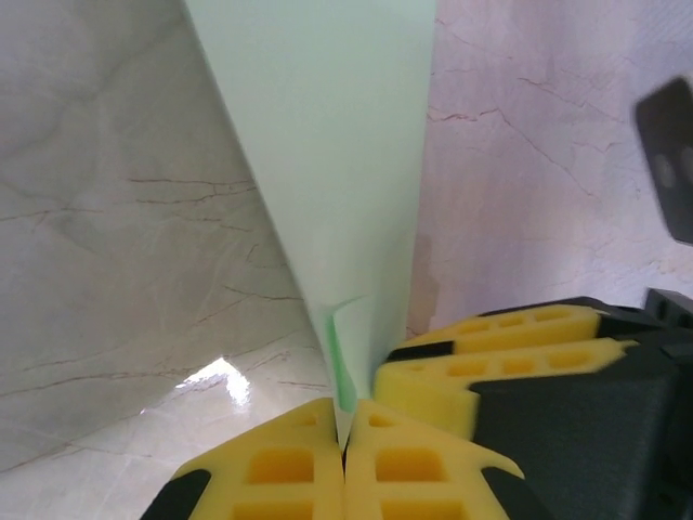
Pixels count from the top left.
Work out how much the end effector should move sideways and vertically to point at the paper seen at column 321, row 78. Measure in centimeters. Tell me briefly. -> You'd go 0.5 centimeters left and 6.7 centimeters up.
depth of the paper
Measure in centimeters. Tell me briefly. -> 10.5 centimeters, roughly.
